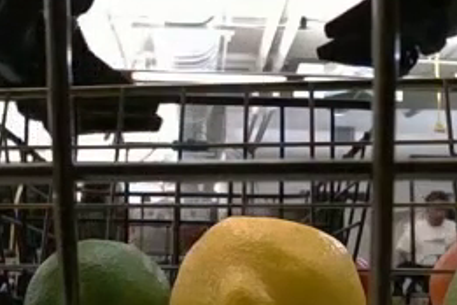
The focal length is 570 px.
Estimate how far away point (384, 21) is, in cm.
44.1
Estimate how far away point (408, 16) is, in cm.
43.4
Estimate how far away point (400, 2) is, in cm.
44.4
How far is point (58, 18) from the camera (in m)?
0.426
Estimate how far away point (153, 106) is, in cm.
39.9
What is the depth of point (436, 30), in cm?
47.4
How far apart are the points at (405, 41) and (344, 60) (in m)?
0.071
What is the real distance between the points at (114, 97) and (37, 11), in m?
0.079
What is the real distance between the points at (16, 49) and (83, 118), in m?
0.118
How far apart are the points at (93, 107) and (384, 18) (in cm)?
23.5
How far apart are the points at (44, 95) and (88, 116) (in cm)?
7.7
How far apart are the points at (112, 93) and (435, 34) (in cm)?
28.0
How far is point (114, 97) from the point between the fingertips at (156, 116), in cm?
4.0
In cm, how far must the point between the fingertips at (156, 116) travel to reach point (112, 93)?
4.2
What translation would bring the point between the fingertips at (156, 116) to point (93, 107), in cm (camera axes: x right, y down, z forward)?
-4.0, 0.1, -3.4
